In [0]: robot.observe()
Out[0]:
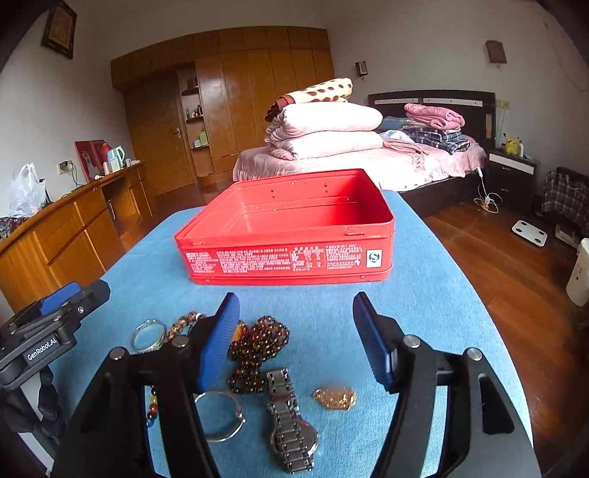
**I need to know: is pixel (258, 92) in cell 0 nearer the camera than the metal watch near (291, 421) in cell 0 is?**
no

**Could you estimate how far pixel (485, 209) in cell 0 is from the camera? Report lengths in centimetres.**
Maybe 137.8 centimeters.

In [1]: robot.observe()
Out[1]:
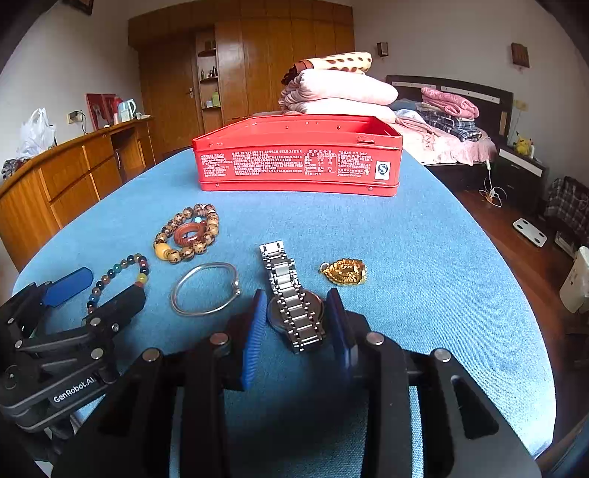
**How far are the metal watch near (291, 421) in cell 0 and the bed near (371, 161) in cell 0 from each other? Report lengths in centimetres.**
roughly 118.6 centimeters

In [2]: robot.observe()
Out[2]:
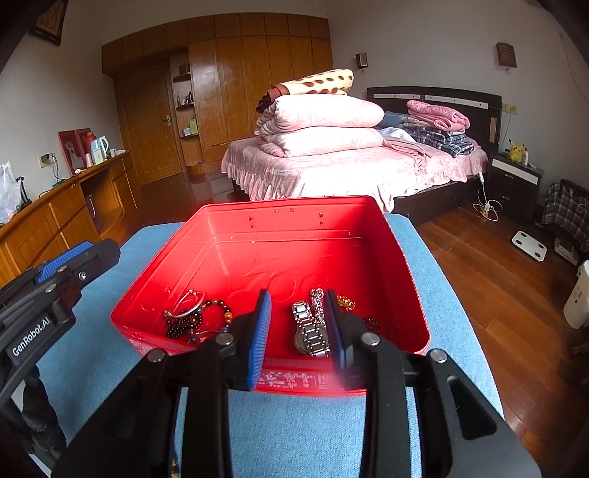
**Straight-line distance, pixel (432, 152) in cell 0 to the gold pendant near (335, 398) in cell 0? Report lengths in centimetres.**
~158.1 centimeters

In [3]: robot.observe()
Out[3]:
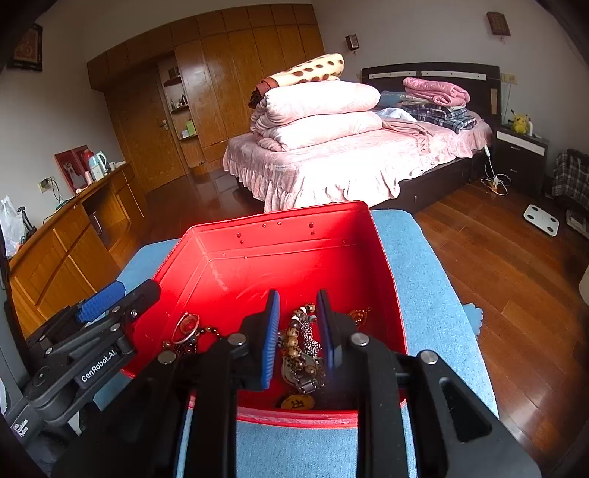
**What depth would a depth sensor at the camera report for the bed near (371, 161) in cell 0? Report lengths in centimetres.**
110.0 centimeters from the camera.

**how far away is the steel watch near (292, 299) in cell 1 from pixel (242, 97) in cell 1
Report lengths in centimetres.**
It comes to 358.6 centimeters.

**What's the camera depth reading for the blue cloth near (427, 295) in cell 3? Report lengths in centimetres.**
About 21.5 centimeters from the camera.

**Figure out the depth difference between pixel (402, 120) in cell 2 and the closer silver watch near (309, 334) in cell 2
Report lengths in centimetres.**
About 177.8 centimeters.

